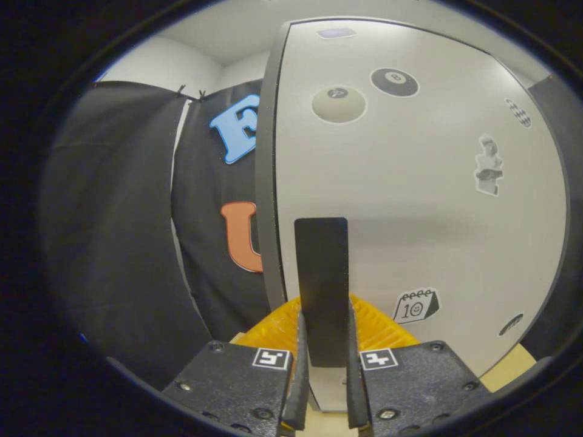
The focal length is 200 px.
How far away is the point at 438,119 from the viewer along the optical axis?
11.7 cm

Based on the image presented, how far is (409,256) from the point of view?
0.427 ft

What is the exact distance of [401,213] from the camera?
0.13 metres

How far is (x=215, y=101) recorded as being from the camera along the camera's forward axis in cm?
92.1

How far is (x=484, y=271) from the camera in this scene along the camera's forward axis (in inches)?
4.29

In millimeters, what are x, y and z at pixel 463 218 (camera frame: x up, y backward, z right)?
(2, -116, 137)

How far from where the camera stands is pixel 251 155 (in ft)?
2.74

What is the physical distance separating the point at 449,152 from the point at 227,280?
915 mm

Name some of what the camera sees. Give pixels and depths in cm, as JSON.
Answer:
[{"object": "shoe cabinet door", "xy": [417, 200], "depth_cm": 12.7}, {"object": "calendar sticker", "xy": [415, 304], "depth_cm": 12.9}]

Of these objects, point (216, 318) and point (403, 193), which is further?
point (216, 318)

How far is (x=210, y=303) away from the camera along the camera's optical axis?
2.794 feet

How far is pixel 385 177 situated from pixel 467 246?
98 millimetres

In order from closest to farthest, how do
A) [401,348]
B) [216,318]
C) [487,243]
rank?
[401,348]
[487,243]
[216,318]

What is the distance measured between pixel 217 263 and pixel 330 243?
851mm

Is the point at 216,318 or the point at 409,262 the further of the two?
the point at 216,318

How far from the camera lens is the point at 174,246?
916 mm

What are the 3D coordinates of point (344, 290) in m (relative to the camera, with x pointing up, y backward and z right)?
(-0.052, -0.114, 0.032)

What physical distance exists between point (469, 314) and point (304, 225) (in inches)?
7.60
